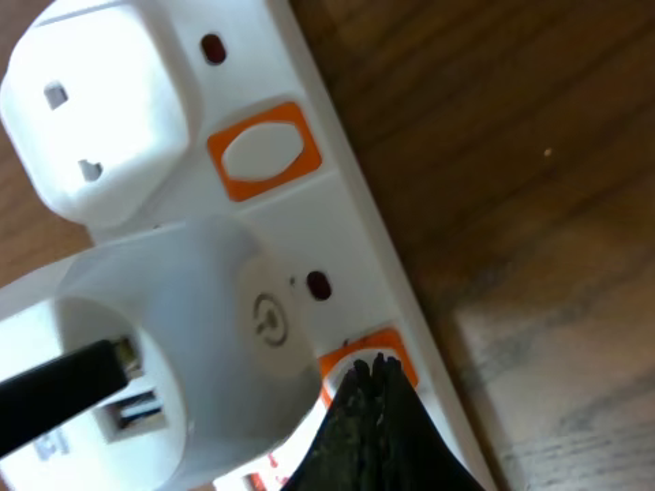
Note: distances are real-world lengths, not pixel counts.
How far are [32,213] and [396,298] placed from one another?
0.129 m

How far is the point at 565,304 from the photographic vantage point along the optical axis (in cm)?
10.4

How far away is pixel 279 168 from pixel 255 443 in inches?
2.15

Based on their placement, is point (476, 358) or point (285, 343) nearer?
point (285, 343)

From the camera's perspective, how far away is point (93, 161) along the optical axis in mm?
105

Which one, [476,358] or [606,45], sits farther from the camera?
[476,358]

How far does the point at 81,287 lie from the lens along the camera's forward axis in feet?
0.246

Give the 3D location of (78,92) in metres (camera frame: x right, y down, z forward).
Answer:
(-0.055, -0.034, 0.102)

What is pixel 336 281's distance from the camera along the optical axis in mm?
99

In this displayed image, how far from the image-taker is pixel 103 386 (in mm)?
65

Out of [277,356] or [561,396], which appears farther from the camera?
[561,396]

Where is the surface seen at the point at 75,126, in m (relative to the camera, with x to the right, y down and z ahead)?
(-0.057, -0.027, 0.104)

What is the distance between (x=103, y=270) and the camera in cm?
7.6

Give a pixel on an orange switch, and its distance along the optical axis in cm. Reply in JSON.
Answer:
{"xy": [336, 360], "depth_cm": 10.0}

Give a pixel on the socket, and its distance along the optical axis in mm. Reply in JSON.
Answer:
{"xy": [348, 205], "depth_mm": 98}

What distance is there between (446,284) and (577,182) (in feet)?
0.128

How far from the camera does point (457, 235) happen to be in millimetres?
109

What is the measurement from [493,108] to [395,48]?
0.027 meters

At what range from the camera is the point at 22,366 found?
0.267ft
